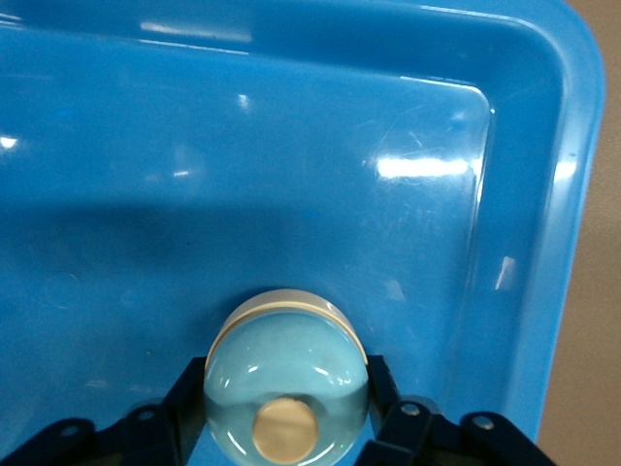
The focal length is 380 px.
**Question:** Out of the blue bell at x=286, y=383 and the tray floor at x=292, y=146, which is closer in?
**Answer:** the blue bell

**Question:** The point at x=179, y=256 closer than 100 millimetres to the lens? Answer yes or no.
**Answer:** no

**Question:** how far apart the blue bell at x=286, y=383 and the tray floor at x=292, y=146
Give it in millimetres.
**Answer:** 92 millimetres

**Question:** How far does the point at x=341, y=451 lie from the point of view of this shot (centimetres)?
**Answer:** 12.0 centimetres

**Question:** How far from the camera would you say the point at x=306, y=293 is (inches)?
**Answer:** 5.9 inches

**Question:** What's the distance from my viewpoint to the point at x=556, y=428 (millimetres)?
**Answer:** 166 millimetres

